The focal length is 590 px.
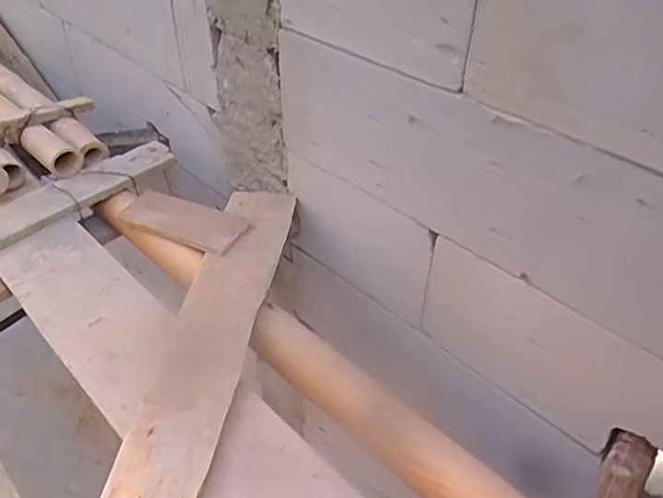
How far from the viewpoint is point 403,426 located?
66.8cm

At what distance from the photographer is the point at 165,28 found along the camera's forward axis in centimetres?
99.3

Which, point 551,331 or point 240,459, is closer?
point 240,459

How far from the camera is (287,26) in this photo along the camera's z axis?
2.548 ft

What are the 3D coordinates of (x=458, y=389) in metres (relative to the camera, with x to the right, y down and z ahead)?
(0.187, 0.208, 0.914)

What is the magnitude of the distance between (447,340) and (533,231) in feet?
0.882

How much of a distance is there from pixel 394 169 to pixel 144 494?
1.560 ft

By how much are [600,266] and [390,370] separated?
45.3cm

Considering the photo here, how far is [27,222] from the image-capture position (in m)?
0.857

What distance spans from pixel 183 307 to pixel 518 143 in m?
0.445

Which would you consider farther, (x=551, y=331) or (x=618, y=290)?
(x=551, y=331)

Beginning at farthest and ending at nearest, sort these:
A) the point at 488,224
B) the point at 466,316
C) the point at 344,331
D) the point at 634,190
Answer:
the point at 344,331
the point at 466,316
the point at 488,224
the point at 634,190

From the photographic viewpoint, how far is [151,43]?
1053 millimetres

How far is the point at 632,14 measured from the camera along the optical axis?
469 mm

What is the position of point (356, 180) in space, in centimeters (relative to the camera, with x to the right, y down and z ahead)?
(3.4, -9.7, 83.8)

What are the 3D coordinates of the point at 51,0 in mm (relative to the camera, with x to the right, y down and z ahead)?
(-648, -576, 1288)

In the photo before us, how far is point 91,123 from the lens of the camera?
141.3 cm

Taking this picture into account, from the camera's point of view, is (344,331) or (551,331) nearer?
(551,331)

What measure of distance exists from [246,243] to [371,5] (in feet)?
1.216

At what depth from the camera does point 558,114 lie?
0.578 m

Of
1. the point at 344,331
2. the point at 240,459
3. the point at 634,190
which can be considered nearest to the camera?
the point at 634,190

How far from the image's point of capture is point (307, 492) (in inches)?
23.74

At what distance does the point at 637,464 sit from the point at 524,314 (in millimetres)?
197
